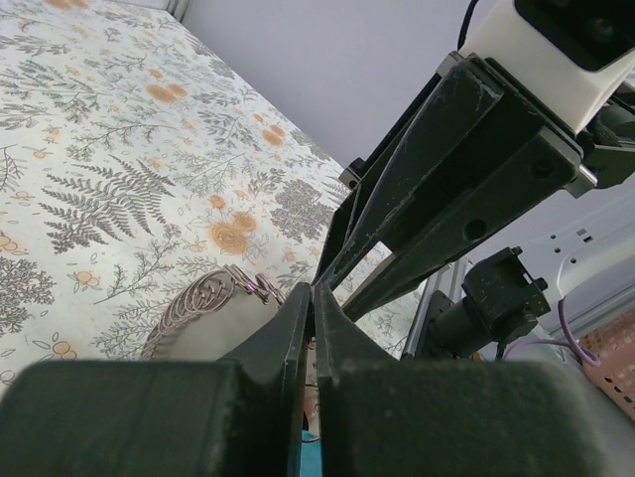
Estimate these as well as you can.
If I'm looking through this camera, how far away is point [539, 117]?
0.136 metres from the camera.
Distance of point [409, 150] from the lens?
0.152 metres or so.
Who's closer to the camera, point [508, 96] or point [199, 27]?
Should be point [508, 96].
